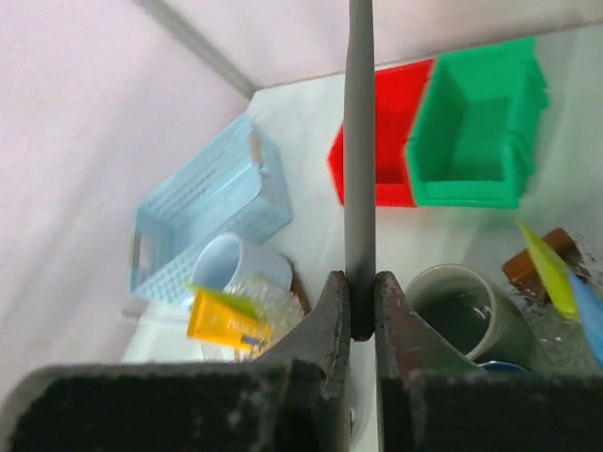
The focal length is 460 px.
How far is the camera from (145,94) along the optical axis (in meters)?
0.90

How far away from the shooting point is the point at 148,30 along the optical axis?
2.934 ft

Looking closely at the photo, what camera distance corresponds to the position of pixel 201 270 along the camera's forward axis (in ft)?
2.00

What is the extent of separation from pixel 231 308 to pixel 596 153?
399 millimetres

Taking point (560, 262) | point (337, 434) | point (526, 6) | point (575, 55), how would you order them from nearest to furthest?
point (337, 434) → point (560, 262) → point (575, 55) → point (526, 6)

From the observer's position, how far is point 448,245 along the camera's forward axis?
1.625ft

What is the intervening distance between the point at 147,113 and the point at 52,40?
178 mm

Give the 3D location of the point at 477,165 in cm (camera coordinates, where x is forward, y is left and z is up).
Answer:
(51.5, -20.6, 7.1)

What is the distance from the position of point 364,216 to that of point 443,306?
0.34m

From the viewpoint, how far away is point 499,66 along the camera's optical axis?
496 mm

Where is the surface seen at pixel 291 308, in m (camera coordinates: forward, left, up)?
(0.540, 0.010, -0.095)

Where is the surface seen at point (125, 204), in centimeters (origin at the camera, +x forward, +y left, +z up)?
(88.8, 31.5, 3.9)

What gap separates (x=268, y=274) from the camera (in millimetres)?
568

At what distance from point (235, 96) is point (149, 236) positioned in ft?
1.18

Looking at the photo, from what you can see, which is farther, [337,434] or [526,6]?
[526,6]

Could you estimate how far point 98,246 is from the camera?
2.827ft

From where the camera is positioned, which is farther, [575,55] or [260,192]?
[260,192]

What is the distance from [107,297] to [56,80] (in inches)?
14.75

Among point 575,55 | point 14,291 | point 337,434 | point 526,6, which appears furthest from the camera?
point 14,291

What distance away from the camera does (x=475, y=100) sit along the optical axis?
1.830ft

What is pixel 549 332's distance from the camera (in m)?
0.34

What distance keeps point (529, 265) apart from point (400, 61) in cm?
47.6

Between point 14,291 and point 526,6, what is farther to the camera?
point 14,291
